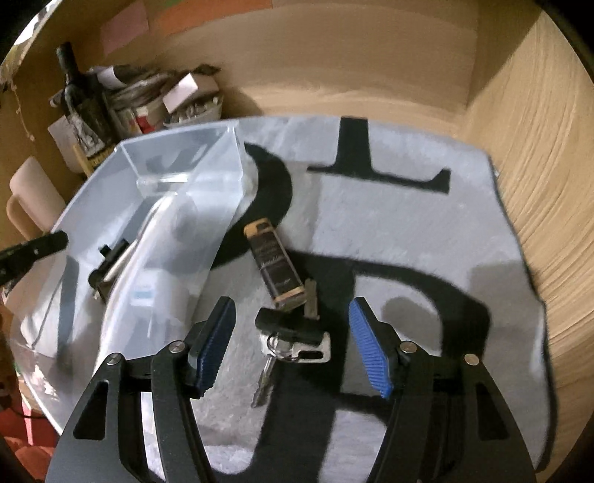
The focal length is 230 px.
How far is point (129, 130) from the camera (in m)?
0.30
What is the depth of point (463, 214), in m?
0.19
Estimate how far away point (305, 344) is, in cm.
13.3
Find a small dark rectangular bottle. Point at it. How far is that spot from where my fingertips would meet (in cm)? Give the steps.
Where the fingertips would meet: at (292, 308), depth ≈ 12.9 cm
Small dark rectangular bottle: at (285, 287), depth ≈ 15.2 cm
Ahead = object depth - fingertip depth = 15.2 - 12.9 = 2.3 cm
Right of the fingertips ≈ -0.5 cm
Down from the fingertips ≈ -0.8 cm
Straight-line distance = √(ahead² + right² + down²) = √(2.3² + (-0.5)² + (-0.8)²) = 2.5 cm
